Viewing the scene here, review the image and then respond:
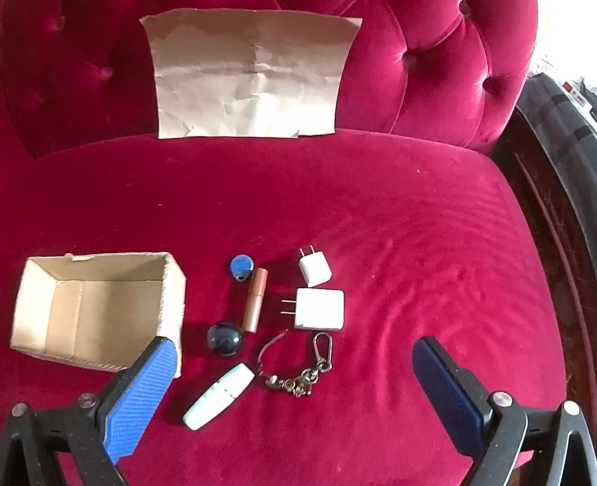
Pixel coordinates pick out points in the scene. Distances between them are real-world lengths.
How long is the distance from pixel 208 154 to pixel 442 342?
0.432m

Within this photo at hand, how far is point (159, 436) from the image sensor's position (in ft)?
0.748

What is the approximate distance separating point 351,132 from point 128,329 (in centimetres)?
46.1

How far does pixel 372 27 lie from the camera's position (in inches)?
13.78

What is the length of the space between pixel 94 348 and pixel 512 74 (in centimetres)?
82.4

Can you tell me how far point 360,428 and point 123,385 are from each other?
0.269 m

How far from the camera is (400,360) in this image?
0.296m

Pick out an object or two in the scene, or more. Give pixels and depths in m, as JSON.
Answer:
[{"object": "small white charger", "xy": [314, 266], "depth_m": 0.318}, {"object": "copper-coloured tube", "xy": [254, 298], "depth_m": 0.306}, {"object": "dark ball", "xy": [225, 337], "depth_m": 0.261}, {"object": "larger white charger", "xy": [320, 308], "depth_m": 0.295}, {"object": "blue tag", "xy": [240, 268], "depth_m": 0.331}, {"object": "metal keychain", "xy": [307, 374], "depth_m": 0.278}]

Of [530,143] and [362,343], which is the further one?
[530,143]

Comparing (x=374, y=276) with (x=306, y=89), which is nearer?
(x=374, y=276)

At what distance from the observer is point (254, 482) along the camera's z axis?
0.217 metres

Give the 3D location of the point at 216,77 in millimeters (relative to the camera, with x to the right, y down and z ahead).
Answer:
(-132, -270, 397)

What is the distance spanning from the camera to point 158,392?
0.290 ft

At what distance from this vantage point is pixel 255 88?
0.420 metres

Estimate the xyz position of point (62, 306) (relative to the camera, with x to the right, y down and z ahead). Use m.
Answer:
(-0.314, 0.080, 0.277)

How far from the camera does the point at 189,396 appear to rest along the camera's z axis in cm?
25.6

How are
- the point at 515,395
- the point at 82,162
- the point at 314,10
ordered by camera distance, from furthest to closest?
the point at 82,162, the point at 314,10, the point at 515,395

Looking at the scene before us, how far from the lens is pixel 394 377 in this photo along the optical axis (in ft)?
0.938
